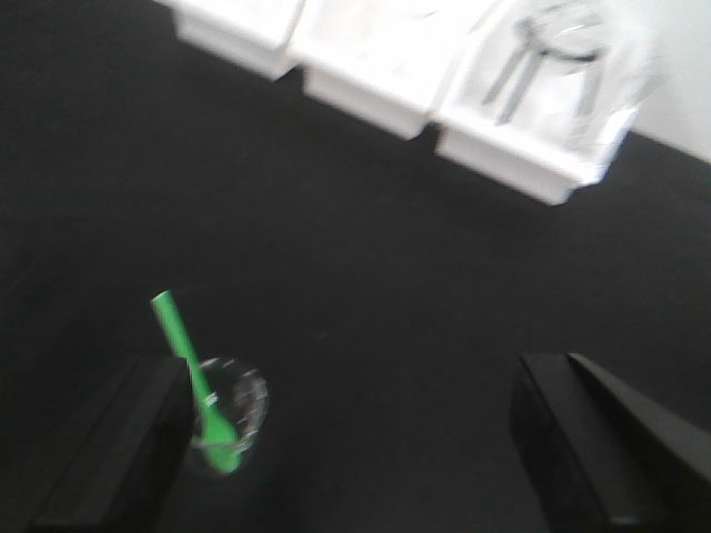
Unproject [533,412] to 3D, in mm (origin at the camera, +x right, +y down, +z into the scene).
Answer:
(33, 30, 101)

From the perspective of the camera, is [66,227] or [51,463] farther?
[66,227]

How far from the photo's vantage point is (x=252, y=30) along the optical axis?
1.826ft

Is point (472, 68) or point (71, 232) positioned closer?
point (71, 232)

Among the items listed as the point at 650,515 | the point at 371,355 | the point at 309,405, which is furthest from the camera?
the point at 371,355

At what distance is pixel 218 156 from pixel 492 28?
0.984 ft

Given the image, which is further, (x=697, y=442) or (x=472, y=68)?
(x=472, y=68)

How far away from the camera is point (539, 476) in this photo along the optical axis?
0.10 metres

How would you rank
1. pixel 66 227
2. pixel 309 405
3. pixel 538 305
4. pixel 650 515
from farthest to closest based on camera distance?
pixel 538 305 > pixel 66 227 > pixel 309 405 > pixel 650 515

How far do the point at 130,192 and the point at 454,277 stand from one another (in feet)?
0.92

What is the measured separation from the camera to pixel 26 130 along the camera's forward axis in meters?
0.49

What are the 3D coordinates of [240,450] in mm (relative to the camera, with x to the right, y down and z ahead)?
(-64, 114, 314)

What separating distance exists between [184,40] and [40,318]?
38.2cm

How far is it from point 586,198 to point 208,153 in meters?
0.38

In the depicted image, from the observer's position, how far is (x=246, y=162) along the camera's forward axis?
1.672ft

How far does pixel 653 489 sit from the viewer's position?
3.08 inches

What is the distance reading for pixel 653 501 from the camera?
0.250 ft

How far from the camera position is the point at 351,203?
498 millimetres

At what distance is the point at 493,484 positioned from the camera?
1.160 feet

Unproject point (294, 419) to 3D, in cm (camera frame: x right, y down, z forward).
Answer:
(-3.8, 11.0, 35.9)

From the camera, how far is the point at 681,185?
0.61 m

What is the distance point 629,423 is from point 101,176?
46.6 centimetres

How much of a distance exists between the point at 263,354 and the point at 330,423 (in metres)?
0.07
